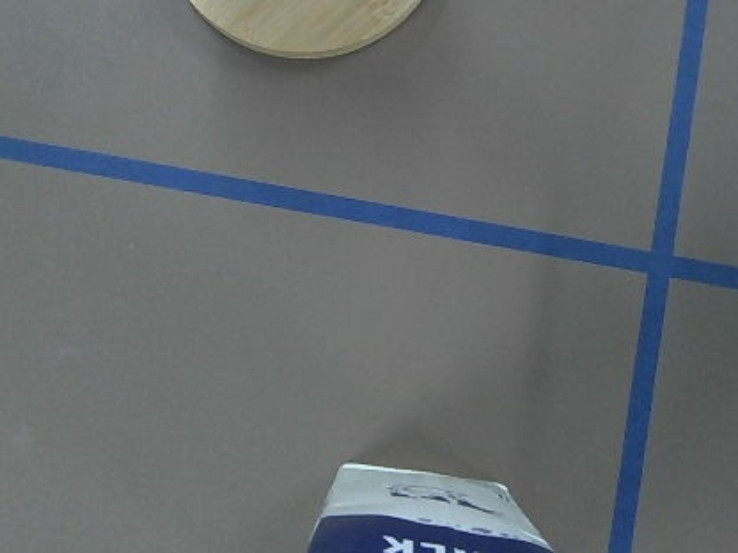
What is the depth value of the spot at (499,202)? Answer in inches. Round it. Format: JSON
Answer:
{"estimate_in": 15}
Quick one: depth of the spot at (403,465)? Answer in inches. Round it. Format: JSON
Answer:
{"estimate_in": 14}
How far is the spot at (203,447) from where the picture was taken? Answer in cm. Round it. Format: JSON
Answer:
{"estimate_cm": 36}
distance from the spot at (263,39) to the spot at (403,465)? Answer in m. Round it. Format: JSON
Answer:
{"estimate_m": 0.20}
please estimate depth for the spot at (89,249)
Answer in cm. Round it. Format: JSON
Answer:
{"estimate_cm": 37}
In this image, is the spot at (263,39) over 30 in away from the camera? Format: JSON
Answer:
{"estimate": false}
